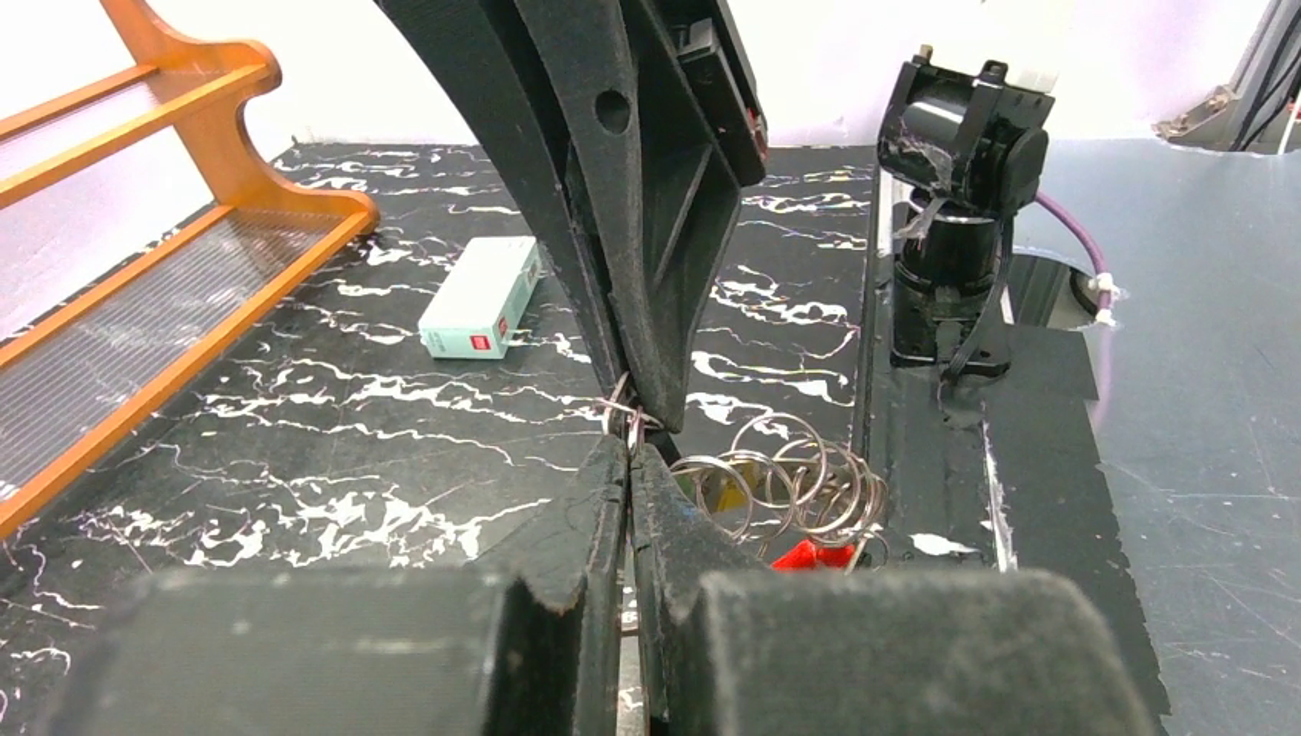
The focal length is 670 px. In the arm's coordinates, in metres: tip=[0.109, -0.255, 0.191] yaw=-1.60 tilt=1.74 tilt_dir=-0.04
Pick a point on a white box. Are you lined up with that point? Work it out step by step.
White box: pixel (480, 299)
Going straight down, the gripper lands: below the image
Error right in the image ≈ -0.126 m
Error up in the image ≈ 0.292 m
Image right, in the arm's axes = (cos(yaw), sin(yaw)) = (cos(-1.60), sin(-1.60)) = (-0.029, -1.000)
Image up, in the arm's axes = (-sin(yaw), cos(yaw)) = (1.000, -0.029)
Move = error right × image right + error up × image up = -0.126 × (-0.029, -1.000) + 0.292 × (1.000, -0.029) = (0.296, 0.118) m
New position = tip + move = (0.109, -0.255) + (0.296, 0.118) = (0.405, -0.137) m
Length of the move = √(0.296² + 0.118²) = 0.319 m
Lined up (within 0.02 m)? 0.319 ≥ 0.02, so no
